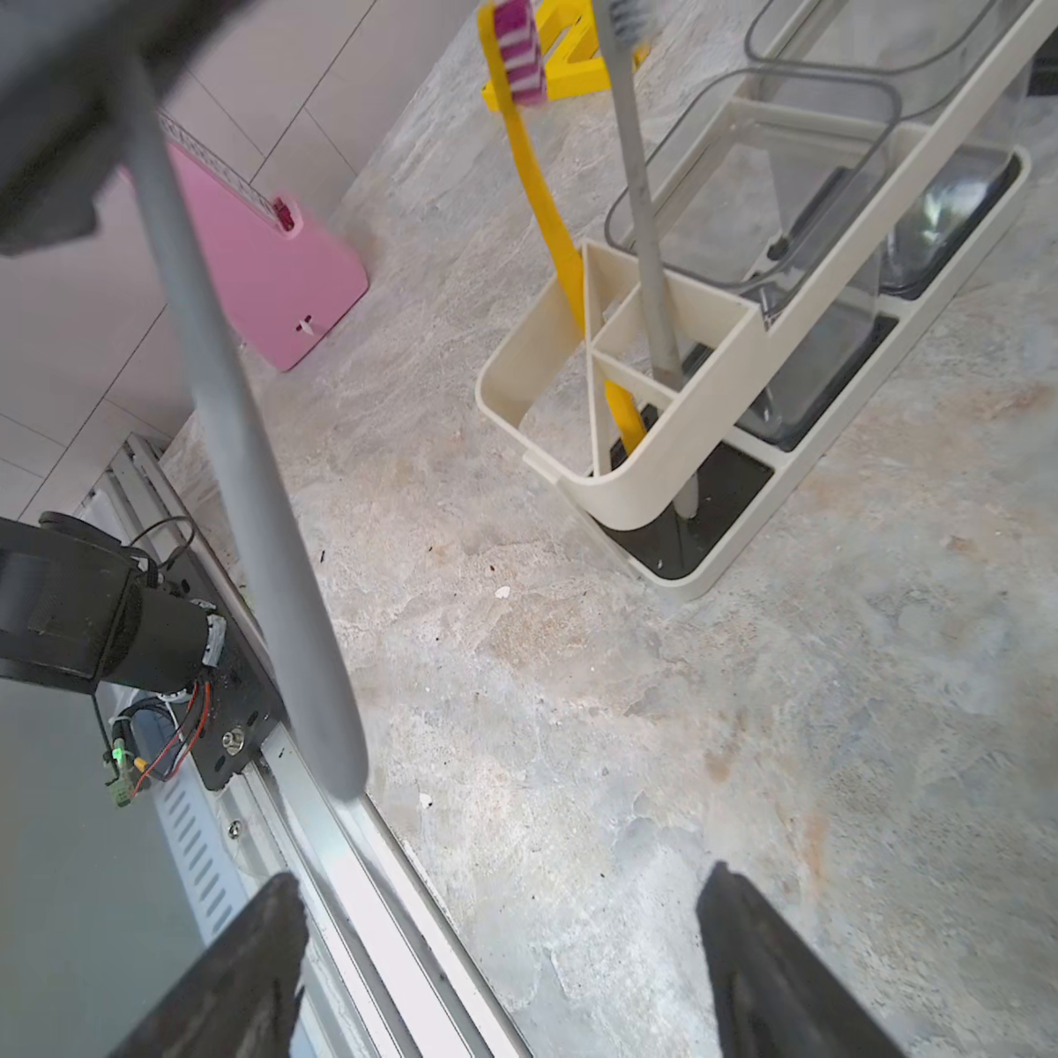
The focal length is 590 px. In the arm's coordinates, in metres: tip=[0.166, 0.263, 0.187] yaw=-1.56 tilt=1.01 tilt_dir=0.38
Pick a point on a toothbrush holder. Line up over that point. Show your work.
Toothbrush holder: at (656, 450)
Going straight down, the gripper lands at: (730, 884)
Error right in the picture ≈ 0.017 m, after correcting for the viewing angle (in raw pixels, the point is left of the landing spot)
Error up in the picture ≈ 0.117 m
Picture right, in the arm's axes = (cos(yaw), sin(yaw)) = (cos(-1.56), sin(-1.56)) = (0.011, -1.000)
Picture up, in the arm's axes = (-sin(yaw), cos(yaw)) = (1.000, 0.011)
Move = error right · picture right + error up · picture up = 0.017 · (0.011, -1.000) + 0.117 · (1.000, 0.011) = (0.117, -0.016) m
Target = tip + move = (0.166, 0.263) + (0.117, -0.016) = (0.283, 0.247) m
Distance to move = √(0.117² + (-0.016)²) = 0.118 m
Lined up before moving (within 0.02 m)? 0.118 ≥ 0.02, so no
